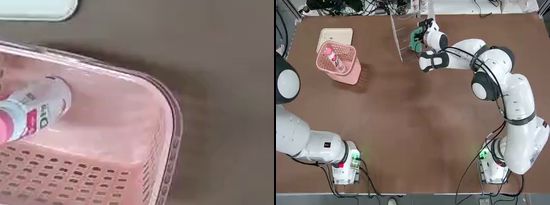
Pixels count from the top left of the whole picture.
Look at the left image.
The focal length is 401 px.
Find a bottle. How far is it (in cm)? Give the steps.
Pixel: (21, 113)
Opposite edges: (11, 93), (32, 134)
Size in the image = √((32 − 11)² + (134 − 93)²) = 46 px
Actual size ≈ 5.4 cm
Distance = focal length × actual size ÷ size in the image = 401 × 5.4 ÷ 46 = 47.1 cm
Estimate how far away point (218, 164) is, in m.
0.645
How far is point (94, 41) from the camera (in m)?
0.605
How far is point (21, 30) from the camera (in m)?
0.598
